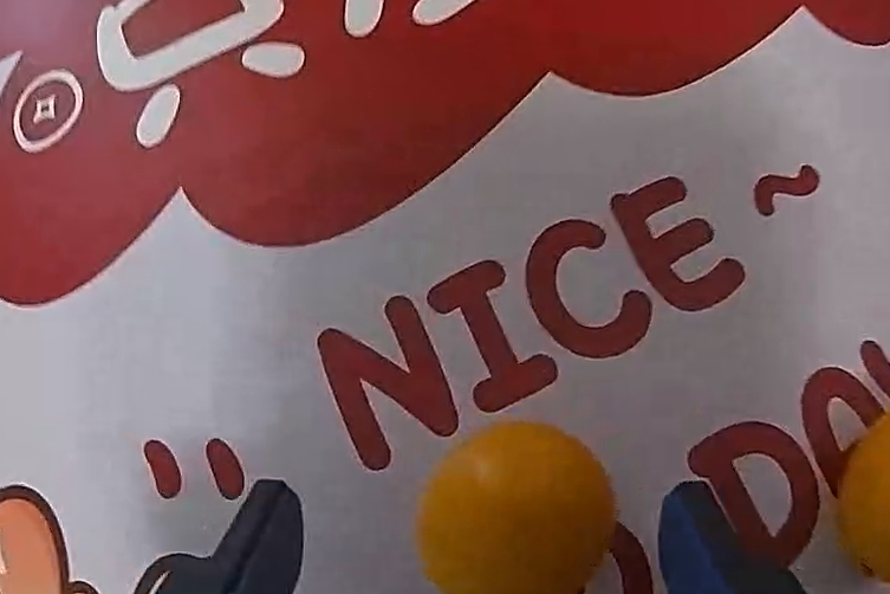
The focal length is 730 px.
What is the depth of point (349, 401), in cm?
14.6
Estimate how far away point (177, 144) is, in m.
0.172
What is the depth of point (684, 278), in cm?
15.2
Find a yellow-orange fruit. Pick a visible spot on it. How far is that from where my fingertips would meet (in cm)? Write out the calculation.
Where the fingertips would meet: pixel (468, 501), depth ≈ 13.1 cm
Yellow-orange fruit: pixel (518, 523), depth ≈ 10.9 cm
Forward = object depth - fingertip depth = 10.9 - 13.1 = -2.2 cm
Right of the fingertips ≈ 0.8 cm
Down from the fingertips ≈ -0.2 cm
Total distance = √(forward² + right² + down²) = √((-2.2)² + 0.8² + (-0.2)²) = 2.3 cm
